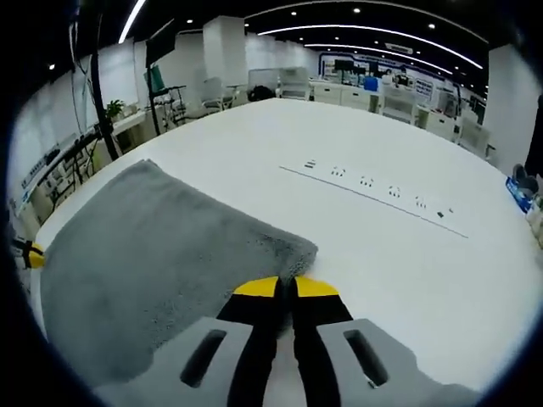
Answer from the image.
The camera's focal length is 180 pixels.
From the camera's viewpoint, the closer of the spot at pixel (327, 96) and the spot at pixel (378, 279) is the spot at pixel (378, 279).
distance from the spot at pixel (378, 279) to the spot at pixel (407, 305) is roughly 3.6 centimetres
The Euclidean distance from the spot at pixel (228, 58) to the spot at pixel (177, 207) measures 422.4 centimetres.
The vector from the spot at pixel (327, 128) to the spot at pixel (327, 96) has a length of 220.7 centimetres.
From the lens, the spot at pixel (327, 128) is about 40.5 centimetres away.
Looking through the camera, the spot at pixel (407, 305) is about 9.5 centimetres away.
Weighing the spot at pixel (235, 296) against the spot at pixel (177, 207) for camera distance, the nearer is the spot at pixel (235, 296).
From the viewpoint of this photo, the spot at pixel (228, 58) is 294.0 centimetres away.
